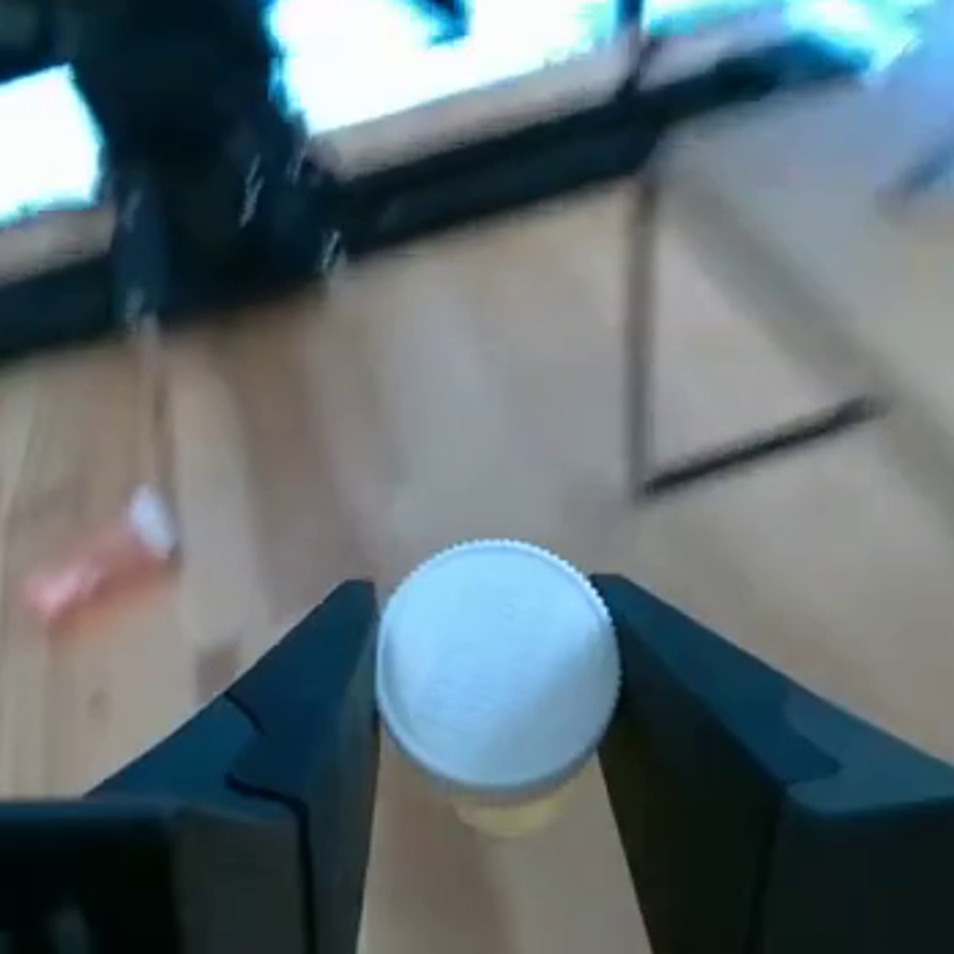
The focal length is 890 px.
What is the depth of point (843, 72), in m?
0.51
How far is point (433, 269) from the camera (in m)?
0.48
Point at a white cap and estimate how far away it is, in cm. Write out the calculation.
Position in the image: (493, 643)
Edges: (498, 542), (498, 794)
Apparent size = 794 - 542 = 252 px
Physical size: about 2.6 cm
Depth = focal length * physical size / apparent size = 890 * 2.6 / 252 = 9.2 cm
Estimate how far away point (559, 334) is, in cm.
42.5
